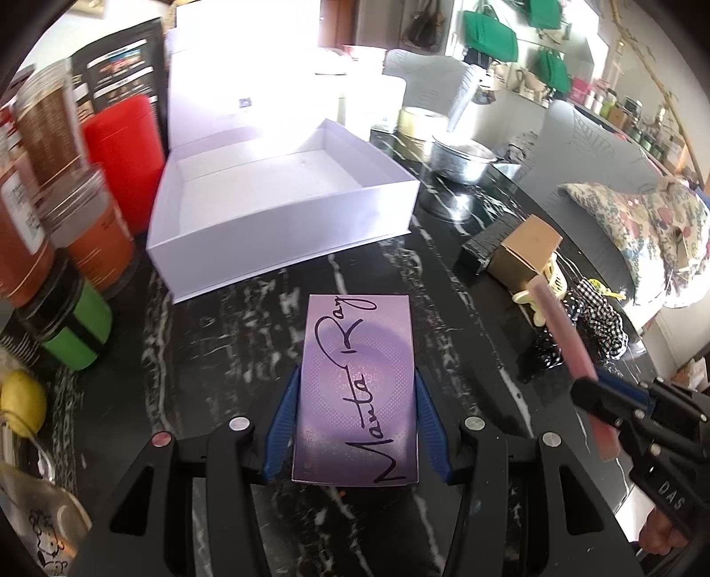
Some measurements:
Can you see whether pixel x=335, y=450 or pixel x=273, y=116 is farther from the camera?
Pixel x=273, y=116 is more distant.
At what distance from the camera does pixel x=414, y=395 appear?
About 10.8 cm from the camera.
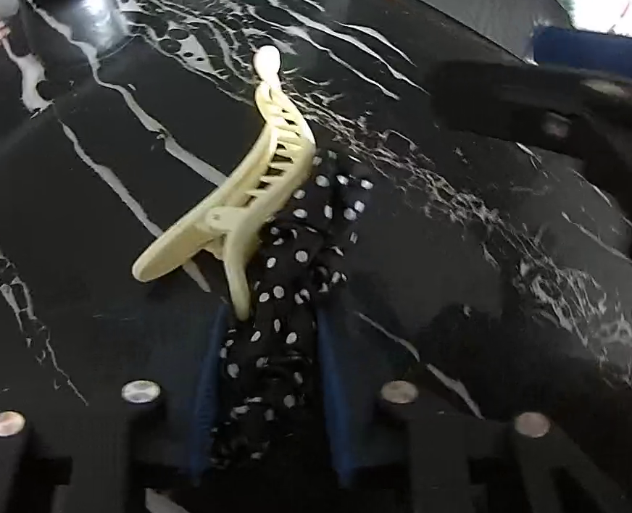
Can you see whether pixel x=9, y=501 or pixel x=477, y=347 is farther from the camera?
Pixel x=477, y=347 is more distant.
At what distance from the camera does pixel x=85, y=30 appear?
About 19.2 cm from the camera.
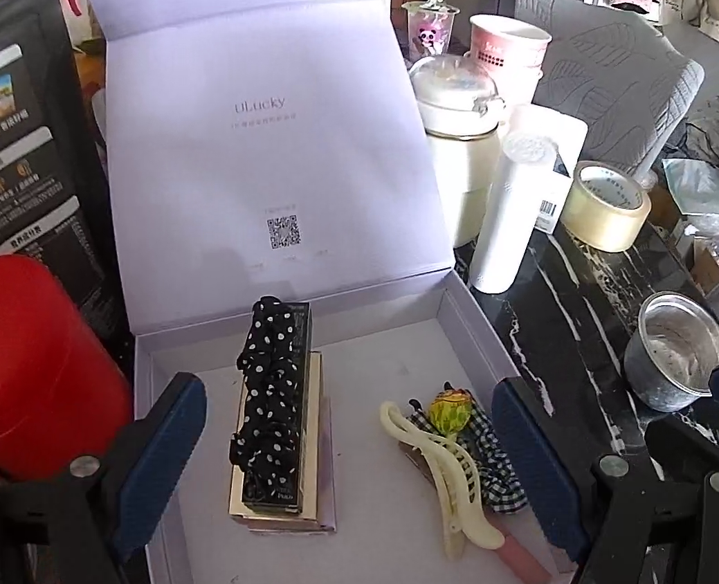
Can you see whether pixel x=77, y=113 or pixel x=264, y=171 is farther from the camera?
Pixel x=264, y=171 is more distant.
At what distance from the camera does pixel x=583, y=423 appear?
About 27.6 cm from the camera.
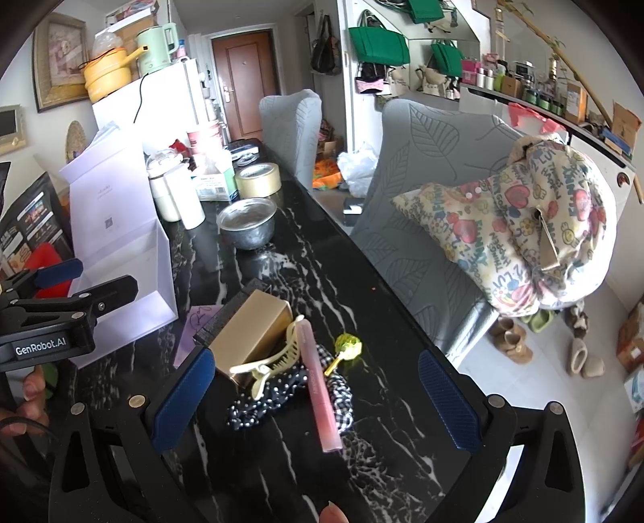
Can you see whether pixel x=137, y=238 or pixel x=342, y=464 is farther from the camera?
Pixel x=137, y=238 is more distant.
At what distance from the camera does pixel x=318, y=405 appear?
About 18.3 cm from the camera.
